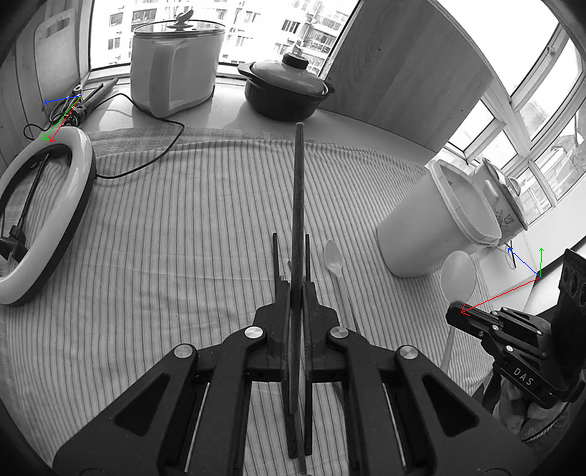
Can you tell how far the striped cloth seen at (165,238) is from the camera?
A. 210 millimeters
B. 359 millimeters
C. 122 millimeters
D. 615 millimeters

A. 210 millimeters

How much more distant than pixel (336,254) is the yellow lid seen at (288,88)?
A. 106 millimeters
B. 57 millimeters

B. 57 millimeters

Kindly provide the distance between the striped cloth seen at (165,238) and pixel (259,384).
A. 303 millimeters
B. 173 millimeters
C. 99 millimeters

B. 173 millimeters

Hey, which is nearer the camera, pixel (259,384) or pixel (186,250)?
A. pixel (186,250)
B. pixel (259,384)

B. pixel (259,384)

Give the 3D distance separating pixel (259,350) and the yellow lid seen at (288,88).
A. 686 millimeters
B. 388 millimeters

B. 388 millimeters

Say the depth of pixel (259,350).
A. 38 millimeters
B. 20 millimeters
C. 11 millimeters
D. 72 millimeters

D. 72 millimeters

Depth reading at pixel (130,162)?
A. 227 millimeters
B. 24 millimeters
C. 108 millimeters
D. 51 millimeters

A. 227 millimeters

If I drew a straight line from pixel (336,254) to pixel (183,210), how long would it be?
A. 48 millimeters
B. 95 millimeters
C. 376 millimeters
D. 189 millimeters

D. 189 millimeters

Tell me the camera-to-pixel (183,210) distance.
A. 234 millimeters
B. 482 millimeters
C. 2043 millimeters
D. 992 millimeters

A. 234 millimeters

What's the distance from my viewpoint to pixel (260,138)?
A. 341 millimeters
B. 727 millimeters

A. 341 millimeters

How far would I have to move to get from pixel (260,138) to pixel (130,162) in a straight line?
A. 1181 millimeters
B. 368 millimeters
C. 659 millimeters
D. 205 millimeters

D. 205 millimeters

